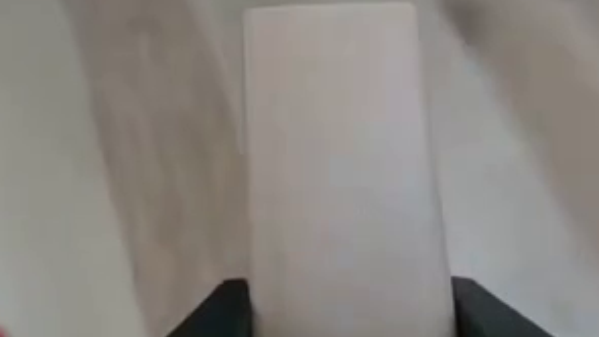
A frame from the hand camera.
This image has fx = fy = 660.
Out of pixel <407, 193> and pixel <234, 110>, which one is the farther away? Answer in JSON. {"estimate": "pixel <234, 110>"}
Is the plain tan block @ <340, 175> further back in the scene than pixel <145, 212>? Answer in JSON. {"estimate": false}
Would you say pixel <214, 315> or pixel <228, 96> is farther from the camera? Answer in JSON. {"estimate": "pixel <228, 96>"}
